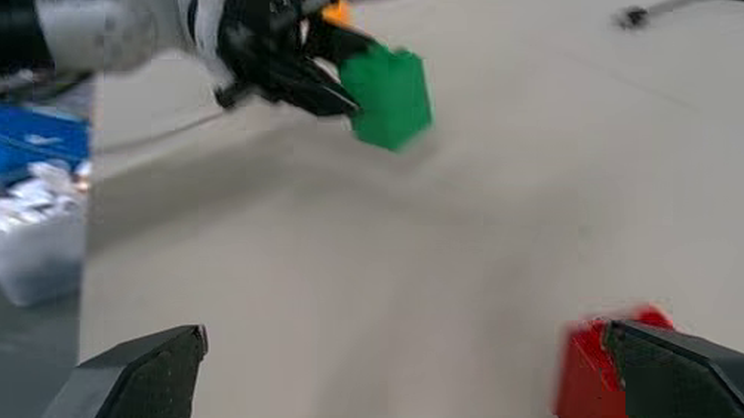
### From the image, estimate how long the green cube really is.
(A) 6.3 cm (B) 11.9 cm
A

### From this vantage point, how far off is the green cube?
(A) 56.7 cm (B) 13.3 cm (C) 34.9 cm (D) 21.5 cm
C

